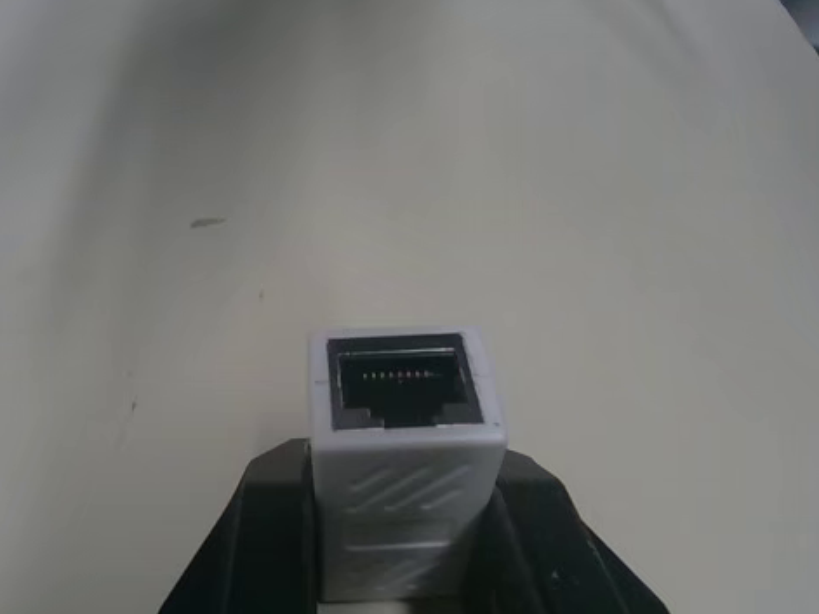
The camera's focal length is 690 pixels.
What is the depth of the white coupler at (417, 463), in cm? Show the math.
True span ≈ 2.0 cm
Endpoints: (314, 467), (502, 461)
Apparent span = √((502 - 314)² + (467 - 461)²) = 188 px
Distance = focal length × true span / apparent span = 690 × 2.0 / 188 = 7.3 cm
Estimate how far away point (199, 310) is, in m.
0.128
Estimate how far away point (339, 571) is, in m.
0.084
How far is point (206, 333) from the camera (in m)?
0.125
